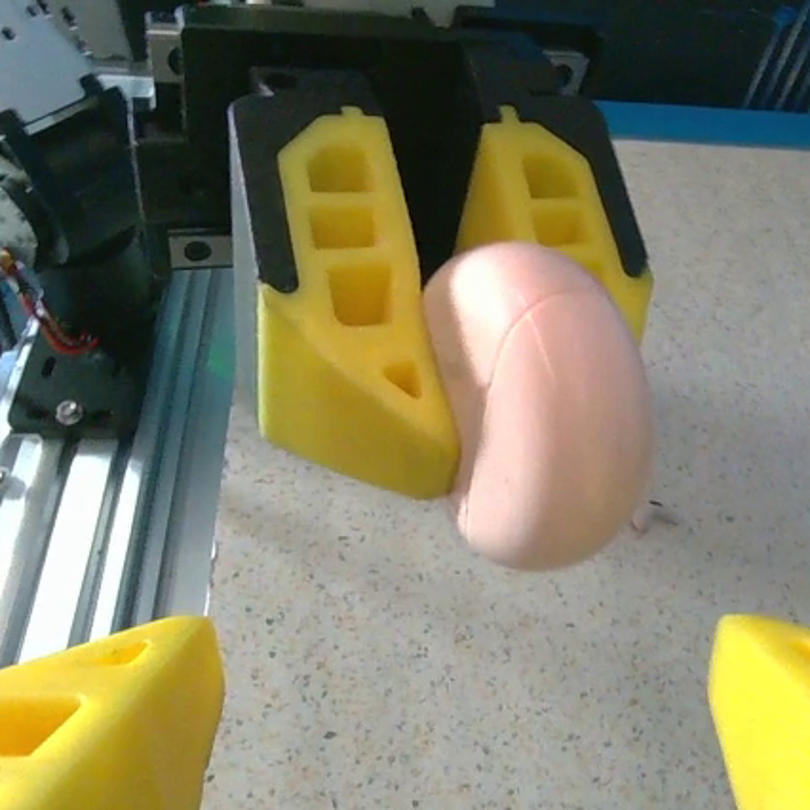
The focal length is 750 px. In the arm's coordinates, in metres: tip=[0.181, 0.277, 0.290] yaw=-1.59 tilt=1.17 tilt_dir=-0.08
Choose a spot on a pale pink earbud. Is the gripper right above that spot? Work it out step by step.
Pale pink earbud: pixel (537, 354)
Where the gripper would land: below the picture
Gap right in the picture: about 0.006 m
Gap up in the picture: about 0.029 m
Picture right, in the arm's axes = (cos(yaw), sin(yaw)) = (cos(-1.59), sin(-1.59)) = (-0.019, -1.000)
Picture up, in the arm's axes = (-sin(yaw), cos(yaw)) = (1.000, -0.019)
Move = gap right * picture right + gap up * picture up = 0.006 * (-0.019, -1.000) + 0.029 * (1.000, -0.019) = (0.029, -0.007) m
Goal = tip + move = (0.181, 0.277) + (0.029, -0.007) = (0.210, 0.270) m
Distance to move = sqrt(0.029^2 + (-0.007)^2) = 0.030 m
Lined up (within 0.02 m)? 0.030 >= 0.02, so no
